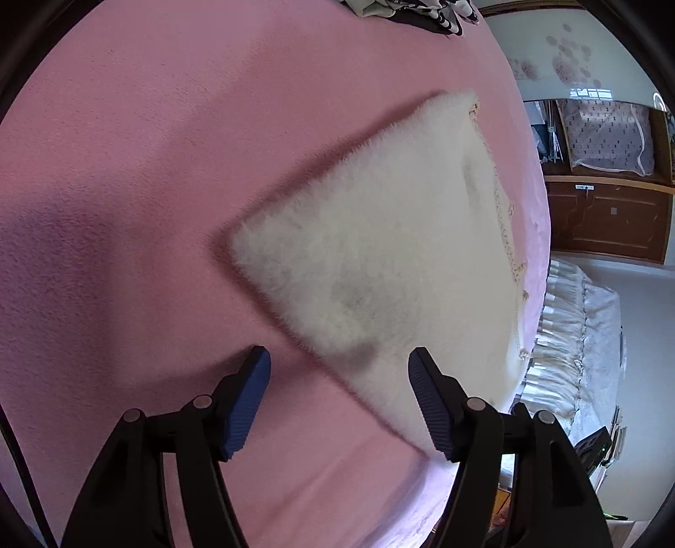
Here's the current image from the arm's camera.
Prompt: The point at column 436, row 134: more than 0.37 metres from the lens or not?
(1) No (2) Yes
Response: 1

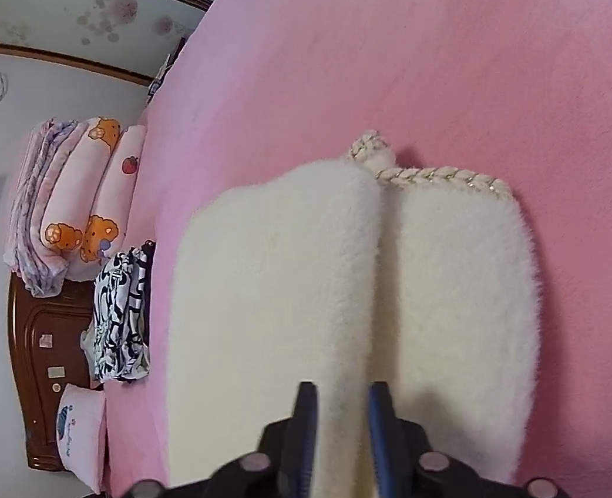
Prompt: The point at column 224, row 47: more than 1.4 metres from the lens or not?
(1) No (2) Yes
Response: 1

